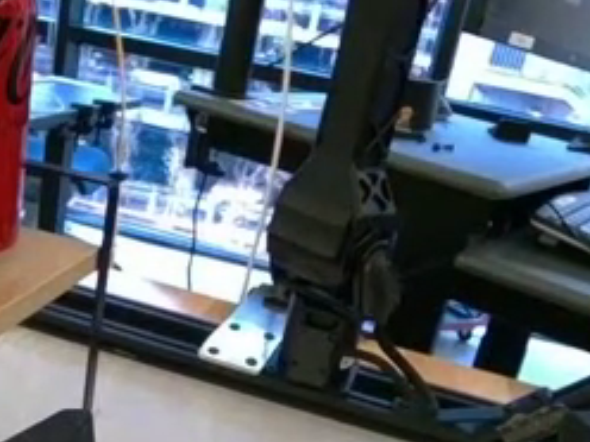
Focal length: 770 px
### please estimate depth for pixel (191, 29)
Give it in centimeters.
326.6 centimeters

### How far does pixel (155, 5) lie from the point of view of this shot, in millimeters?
3295 millimeters

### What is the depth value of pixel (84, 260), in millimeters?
346 millimeters

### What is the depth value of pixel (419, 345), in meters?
0.882 meters

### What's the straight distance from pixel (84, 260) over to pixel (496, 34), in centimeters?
53.3 centimeters

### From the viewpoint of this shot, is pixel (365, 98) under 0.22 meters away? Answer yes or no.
No

